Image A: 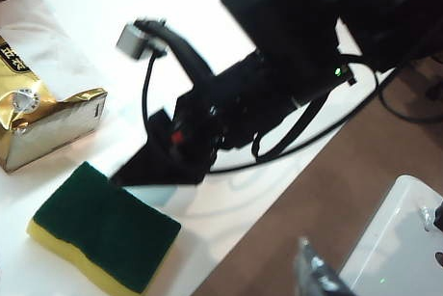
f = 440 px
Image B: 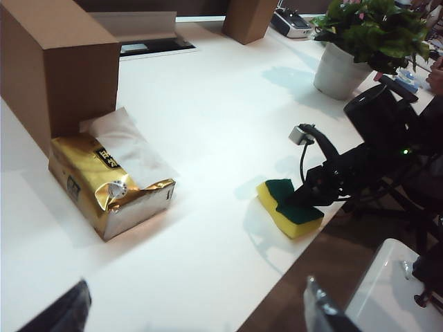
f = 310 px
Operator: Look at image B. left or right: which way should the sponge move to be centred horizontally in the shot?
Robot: left
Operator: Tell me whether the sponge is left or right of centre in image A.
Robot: left
